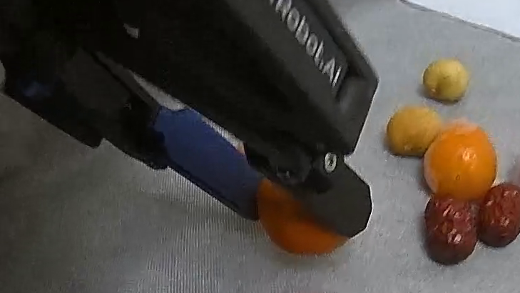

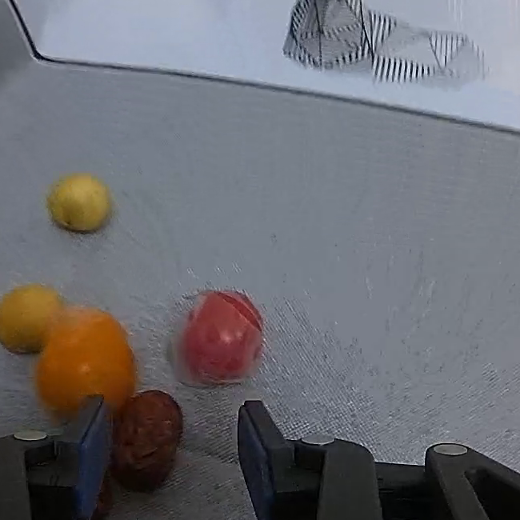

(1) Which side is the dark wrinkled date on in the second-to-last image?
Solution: right
